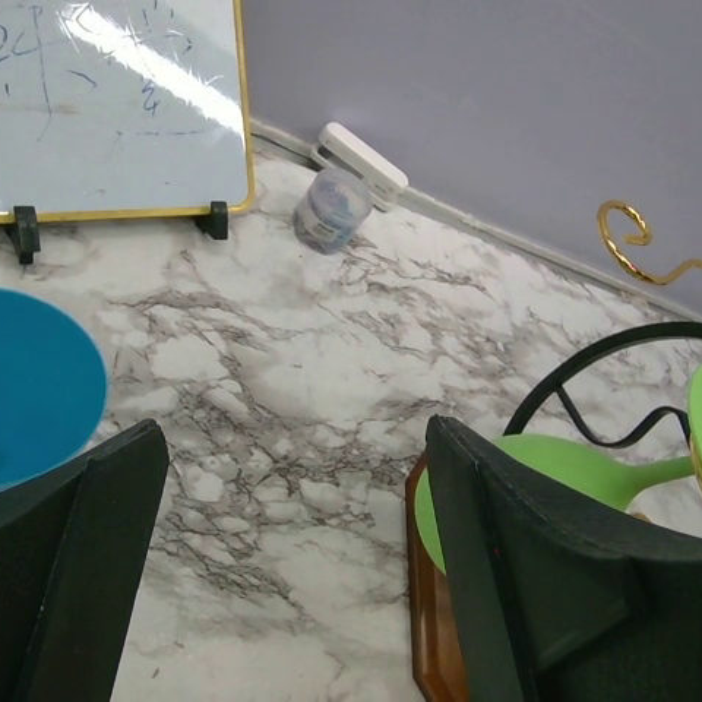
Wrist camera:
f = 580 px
- The small grey cup at (328, 212) doesn't move. Which way, right or left, does the gold-framed whiteboard at (41, 103) need to travel in the image to reach it?
- Right.
- With the gripper camera view in mind, would the small grey cup at (328, 212) be narrower than 10 centimetres?
- Yes.
- The direction from the gold-framed whiteboard at (41, 103) to the small grey cup at (328, 212) in the image: down or up?
- Down.
